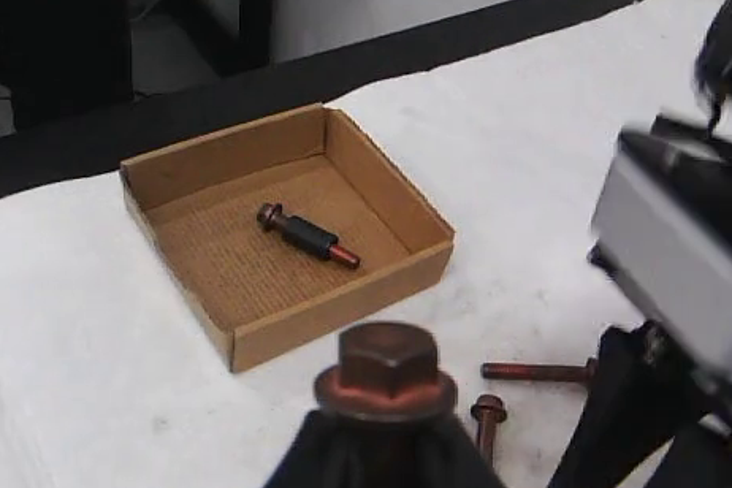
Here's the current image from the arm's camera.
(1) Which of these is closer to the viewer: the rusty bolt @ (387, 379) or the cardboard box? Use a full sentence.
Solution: Between the rusty bolt @ (387, 379) and the cardboard box, the one more in the foreground is the rusty bolt.
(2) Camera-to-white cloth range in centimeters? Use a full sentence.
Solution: In camera coordinates, the white cloth has a depth of 40.1 centimetres.
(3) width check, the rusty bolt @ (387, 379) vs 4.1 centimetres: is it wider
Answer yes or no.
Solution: no
